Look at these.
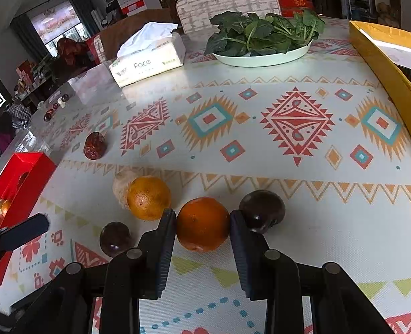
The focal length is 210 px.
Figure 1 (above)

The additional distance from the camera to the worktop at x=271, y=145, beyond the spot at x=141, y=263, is 9.4 cm.
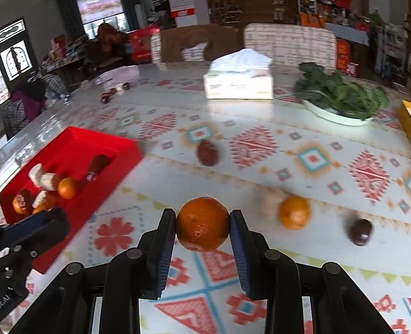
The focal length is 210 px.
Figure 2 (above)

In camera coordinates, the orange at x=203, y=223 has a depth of 11.0 cm.
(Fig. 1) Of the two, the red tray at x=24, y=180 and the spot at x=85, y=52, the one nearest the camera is the red tray at x=24, y=180.
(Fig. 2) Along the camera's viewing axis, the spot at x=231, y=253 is 18.4 cm out.
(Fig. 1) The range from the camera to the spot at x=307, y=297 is 9.2 cm.
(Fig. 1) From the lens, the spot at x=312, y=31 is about 21.2 cm away.
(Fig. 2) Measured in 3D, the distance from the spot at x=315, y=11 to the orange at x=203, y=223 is 295.8 cm.
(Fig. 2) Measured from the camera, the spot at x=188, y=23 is 214.7 cm away.
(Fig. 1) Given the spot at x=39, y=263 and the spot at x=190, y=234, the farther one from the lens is the spot at x=39, y=263.
